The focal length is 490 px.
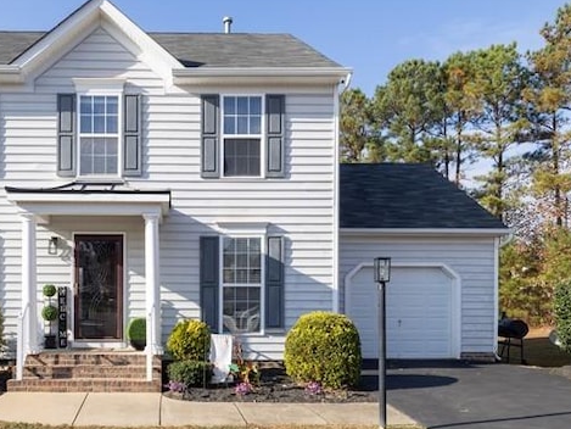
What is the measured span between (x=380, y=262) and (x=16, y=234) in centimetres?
715

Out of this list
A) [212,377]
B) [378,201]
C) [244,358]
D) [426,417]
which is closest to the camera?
[426,417]

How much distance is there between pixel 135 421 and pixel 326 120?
7423mm

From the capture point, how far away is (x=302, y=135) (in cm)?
1094

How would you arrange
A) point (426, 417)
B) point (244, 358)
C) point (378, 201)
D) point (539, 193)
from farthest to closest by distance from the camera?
point (539, 193)
point (378, 201)
point (244, 358)
point (426, 417)

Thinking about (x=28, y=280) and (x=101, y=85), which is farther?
(x=101, y=85)

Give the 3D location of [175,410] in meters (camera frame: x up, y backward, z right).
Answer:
(-2.82, -6.58, -1.59)

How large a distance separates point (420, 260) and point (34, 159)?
8921 mm

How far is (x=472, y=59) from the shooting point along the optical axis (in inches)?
1094

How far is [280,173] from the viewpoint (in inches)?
419

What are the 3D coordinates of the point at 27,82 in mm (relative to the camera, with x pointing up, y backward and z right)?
(2742, -9693, -5360)

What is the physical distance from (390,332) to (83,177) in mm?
7765

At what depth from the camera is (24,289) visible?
323 inches

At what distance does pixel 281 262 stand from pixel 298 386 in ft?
9.58

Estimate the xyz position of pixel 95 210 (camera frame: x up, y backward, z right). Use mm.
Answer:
(101, -8615, -3543)

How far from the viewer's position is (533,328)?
22370mm

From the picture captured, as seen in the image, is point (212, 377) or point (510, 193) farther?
point (510, 193)

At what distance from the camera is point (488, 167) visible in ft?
89.0

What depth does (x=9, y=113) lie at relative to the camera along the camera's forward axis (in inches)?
377

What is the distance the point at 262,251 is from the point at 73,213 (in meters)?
3.90

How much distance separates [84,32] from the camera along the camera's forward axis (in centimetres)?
1014

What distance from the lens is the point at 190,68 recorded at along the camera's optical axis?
10264 millimetres

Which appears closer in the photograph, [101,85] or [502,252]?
[101,85]
